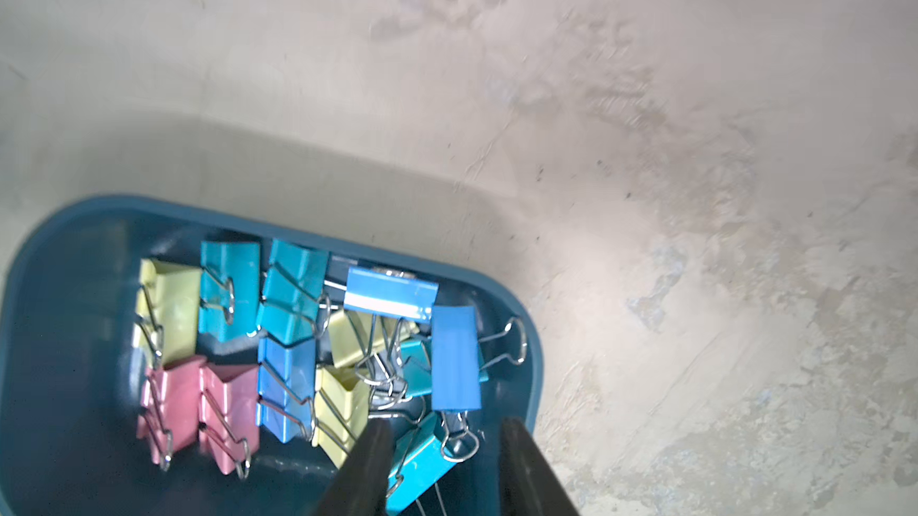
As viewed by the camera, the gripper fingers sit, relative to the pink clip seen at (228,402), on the right.
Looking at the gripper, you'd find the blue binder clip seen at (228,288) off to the left in this shot.
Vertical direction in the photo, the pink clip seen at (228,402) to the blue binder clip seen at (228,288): up.
